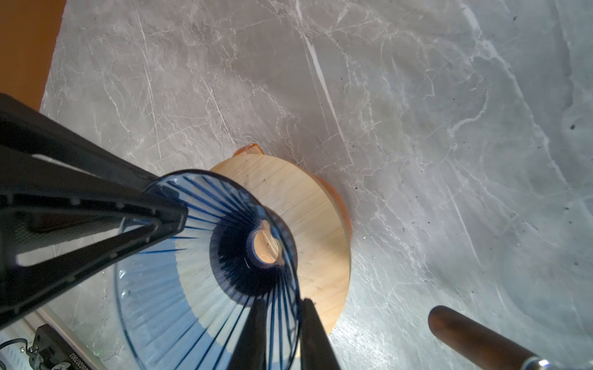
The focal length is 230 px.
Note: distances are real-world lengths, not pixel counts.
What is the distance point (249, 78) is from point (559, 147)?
27.2 cm

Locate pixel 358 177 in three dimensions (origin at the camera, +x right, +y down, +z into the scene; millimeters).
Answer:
(58, -7, 223)

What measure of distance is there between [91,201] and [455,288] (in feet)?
0.827

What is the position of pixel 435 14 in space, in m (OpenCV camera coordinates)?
(0.120, -0.138, 0.202)

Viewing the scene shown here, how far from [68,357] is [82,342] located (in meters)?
0.026

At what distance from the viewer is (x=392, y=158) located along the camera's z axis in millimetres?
214

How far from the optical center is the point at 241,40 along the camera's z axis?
255 millimetres

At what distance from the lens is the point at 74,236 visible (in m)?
0.112

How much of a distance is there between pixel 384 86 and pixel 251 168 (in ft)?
0.493

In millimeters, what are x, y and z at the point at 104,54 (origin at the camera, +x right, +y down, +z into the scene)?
(-277, -177, 317)

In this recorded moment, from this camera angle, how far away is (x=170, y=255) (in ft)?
0.433

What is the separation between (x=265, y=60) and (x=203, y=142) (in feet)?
0.375

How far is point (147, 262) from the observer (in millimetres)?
123

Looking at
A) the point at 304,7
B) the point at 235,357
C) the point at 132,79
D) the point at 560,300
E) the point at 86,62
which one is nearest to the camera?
the point at 235,357

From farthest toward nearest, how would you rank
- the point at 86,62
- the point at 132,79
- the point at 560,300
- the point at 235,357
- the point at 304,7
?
the point at 86,62
the point at 132,79
the point at 304,7
the point at 560,300
the point at 235,357

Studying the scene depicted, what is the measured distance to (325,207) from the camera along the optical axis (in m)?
0.130

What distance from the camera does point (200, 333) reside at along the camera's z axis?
0.429 feet

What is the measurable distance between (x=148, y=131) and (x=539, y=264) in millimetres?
413

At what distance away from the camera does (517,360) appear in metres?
0.125

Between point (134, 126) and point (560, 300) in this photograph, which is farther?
point (134, 126)

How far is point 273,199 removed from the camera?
139mm

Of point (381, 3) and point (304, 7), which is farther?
point (304, 7)

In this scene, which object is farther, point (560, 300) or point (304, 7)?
point (304, 7)
